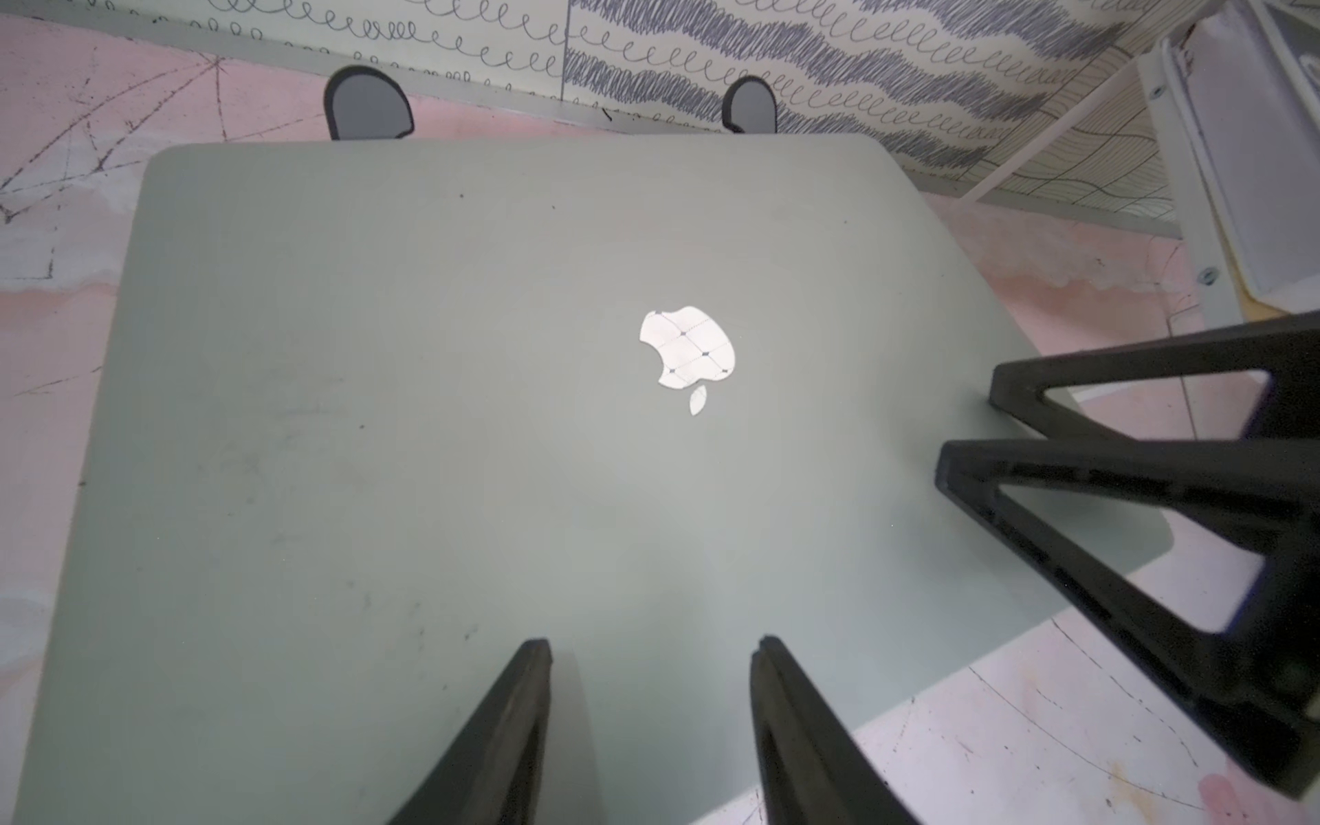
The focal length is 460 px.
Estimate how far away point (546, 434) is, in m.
0.129
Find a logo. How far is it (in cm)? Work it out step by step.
Location: (694, 348)
Edge pixels: (678, 310), (696, 383)
Size in the image = √((696 − 678)² + (383 − 310)²) = 75 px
Real size ≈ 2.6 cm
Distance = focal length × real size / size in the image = 460 × 2.6 / 75 = 15.9 cm
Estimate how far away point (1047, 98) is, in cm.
40.4
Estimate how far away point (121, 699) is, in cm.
8.6
